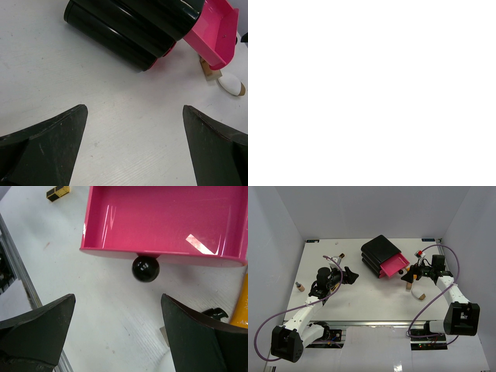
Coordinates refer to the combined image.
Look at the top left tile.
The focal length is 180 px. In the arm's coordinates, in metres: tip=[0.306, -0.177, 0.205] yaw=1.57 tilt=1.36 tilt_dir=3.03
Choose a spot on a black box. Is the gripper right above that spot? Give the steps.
Black box: pixel (134, 20)
Going straight down, the gripper lands at: (89, 141)
Gap right in the picture ≈ 0.025 m
Gap up in the picture ≈ 0.174 m
Picture right, in the arm's axes = (cos(yaw), sin(yaw)) = (cos(1.57), sin(1.57)) = (0.001, 1.000)
Picture up, in the arm's axes = (-sin(yaw), cos(yaw)) = (-1.000, 0.001)
Move = gap right × picture right + gap up × picture up = 0.025 × (0.001, 1.000) + 0.174 × (-1.000, 0.001) = (-0.174, 0.025) m
Goal = tip + move = (0.306, -0.177) + (-0.174, 0.025) = (0.132, -0.152) m
Distance to move = √((-0.174)² + 0.025²) = 0.176 m
Lined up (within 0.02 m)? 0.176 ≥ 0.02, so no
